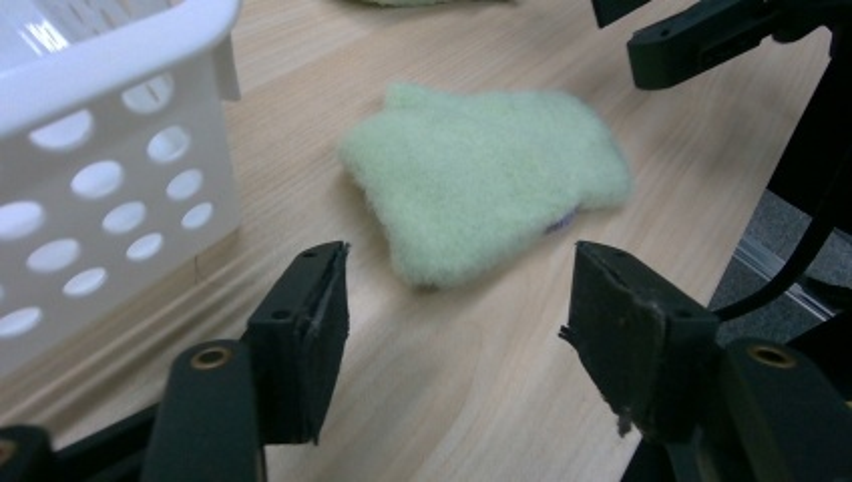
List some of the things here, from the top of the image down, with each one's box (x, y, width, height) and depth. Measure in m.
white plastic basket: [0, 0, 239, 376], 0.088 m
light green fuzzy cloth: [340, 84, 291, 203], 0.148 m

